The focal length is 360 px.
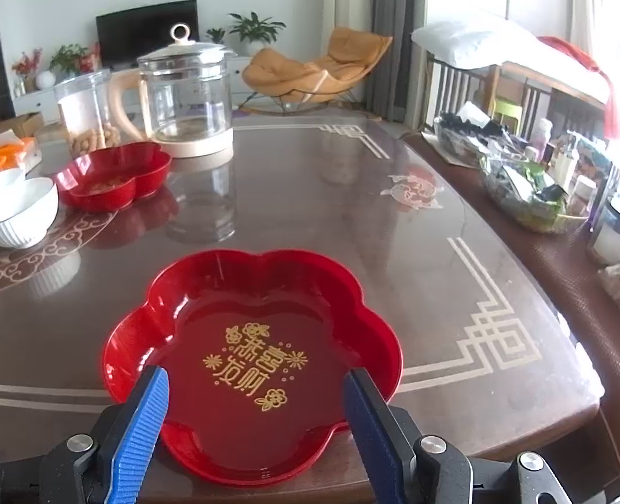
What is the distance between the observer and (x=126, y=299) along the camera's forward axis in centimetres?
28.5

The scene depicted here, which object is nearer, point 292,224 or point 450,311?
point 450,311

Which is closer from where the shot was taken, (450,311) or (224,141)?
(450,311)

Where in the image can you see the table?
[372, 222]

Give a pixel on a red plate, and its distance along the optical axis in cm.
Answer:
(256, 303), 27.4 cm

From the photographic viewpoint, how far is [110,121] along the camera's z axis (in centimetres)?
55.1

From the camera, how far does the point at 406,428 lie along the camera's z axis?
0.083 m

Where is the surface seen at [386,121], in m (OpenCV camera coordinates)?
(0.592, -0.963, 2.493)

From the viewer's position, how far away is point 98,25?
215.5 centimetres

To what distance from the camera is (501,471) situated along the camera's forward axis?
0.069 meters

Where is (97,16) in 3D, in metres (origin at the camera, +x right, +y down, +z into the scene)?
(-1.638, -2.036, 2.111)

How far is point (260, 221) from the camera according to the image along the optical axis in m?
0.401

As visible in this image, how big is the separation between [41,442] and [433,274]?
0.370 m

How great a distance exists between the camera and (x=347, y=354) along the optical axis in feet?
0.788

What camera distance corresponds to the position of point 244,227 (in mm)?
389

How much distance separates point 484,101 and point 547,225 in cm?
148.9

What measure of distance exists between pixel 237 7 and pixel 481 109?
203.2 cm

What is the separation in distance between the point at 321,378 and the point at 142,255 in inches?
8.95

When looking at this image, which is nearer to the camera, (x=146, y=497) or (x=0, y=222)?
(x=146, y=497)
